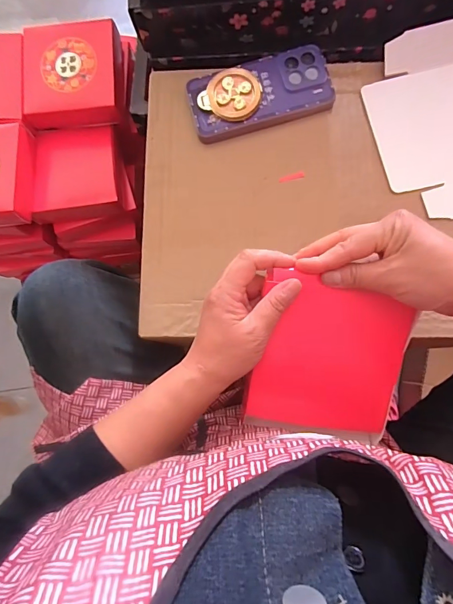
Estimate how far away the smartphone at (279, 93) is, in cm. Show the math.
Opposite edges: (192, 114), (329, 74)
Real size across the view: about 15.4 cm
Apparent size = sqrt((329 - 192)^2 + (114 - 74)^2) = 143 px
Focal length: about 370 px
Distance from the camera = focal length * real size / apparent size = 370 * 15.4 / 143 = 39.8 cm
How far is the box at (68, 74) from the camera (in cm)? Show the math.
Opposite edges: (75, 21), (75, 126)
Real size across the view: about 14.8 cm
Apparent size = 126 - 21 = 105 px
Distance from the camera = focal length * real size / apparent size = 370 * 14.8 / 105 = 52.2 cm
